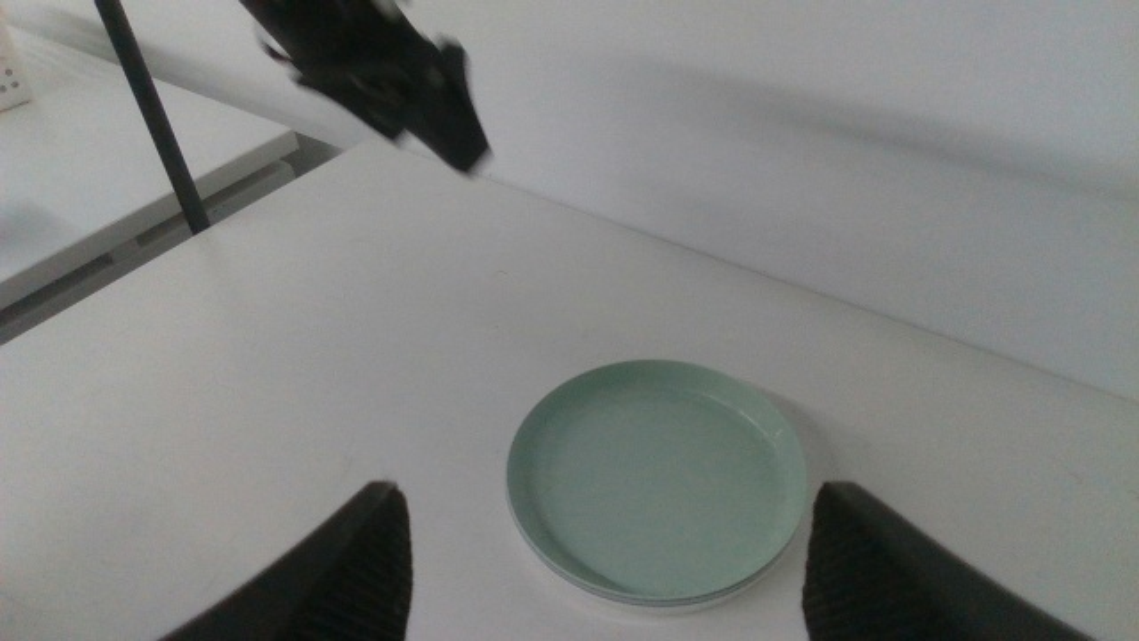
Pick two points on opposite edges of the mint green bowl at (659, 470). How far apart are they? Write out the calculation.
True span ~ 18.5 cm
Edges: (508, 484), (805, 484)
Span in pixels = 805 - 508 = 297 px
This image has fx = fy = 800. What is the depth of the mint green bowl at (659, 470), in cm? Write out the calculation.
Depth = focal length * true span / span in pixels = 800 * 18.5 / 297 = 49.8 cm
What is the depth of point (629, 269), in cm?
68.3
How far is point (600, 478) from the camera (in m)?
0.520
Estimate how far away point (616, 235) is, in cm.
72.1
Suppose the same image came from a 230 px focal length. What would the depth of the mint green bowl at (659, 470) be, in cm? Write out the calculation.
Depth = focal length * true span / span in pixels = 230 * 18.5 / 297 = 14.3 cm
